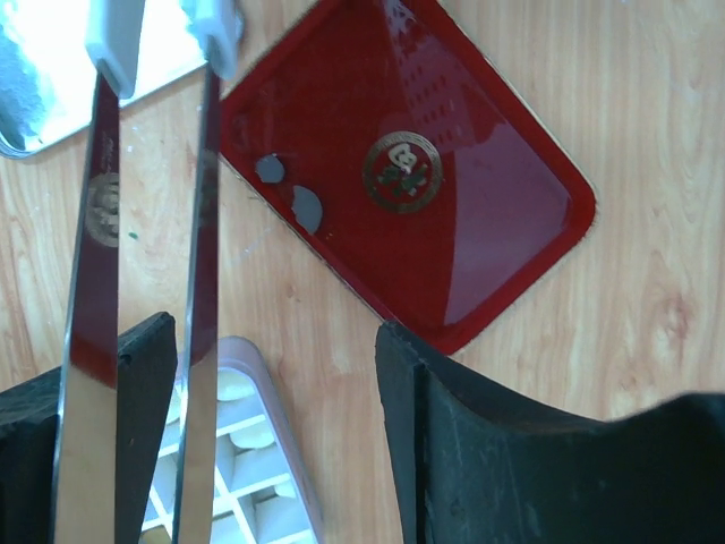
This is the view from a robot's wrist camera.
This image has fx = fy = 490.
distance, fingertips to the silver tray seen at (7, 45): 0.29m
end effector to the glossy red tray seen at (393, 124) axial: 0.21m
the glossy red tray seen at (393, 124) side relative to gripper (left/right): Right
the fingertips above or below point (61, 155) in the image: Below
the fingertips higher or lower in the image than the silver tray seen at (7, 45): Lower
